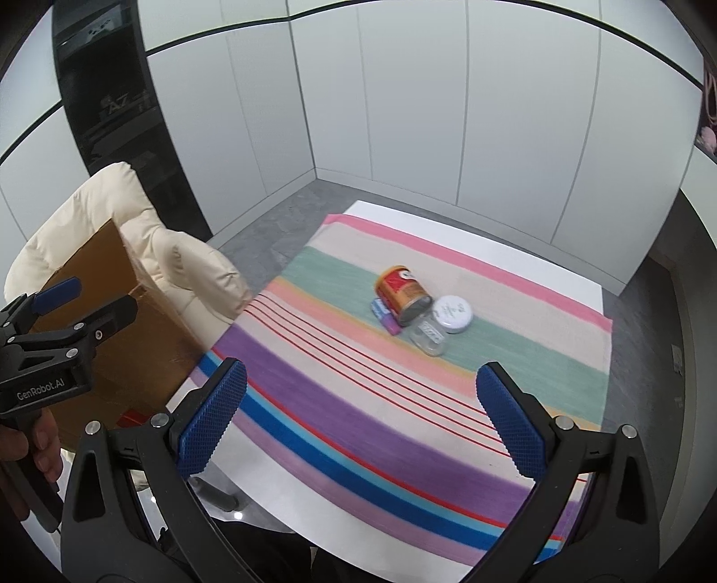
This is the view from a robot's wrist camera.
How far away from the viewer does point 414,231 sit? Answer: 0.504 m
Distance of point 465,445 from camera < 0.1 m? Return a boolean. Answer: false
Is it the case that point 355,326 is closer to the camera than point 181,174? Return a boolean. Answer: true
Depth estimate for point 239,417, please. Answer: 0.298 m
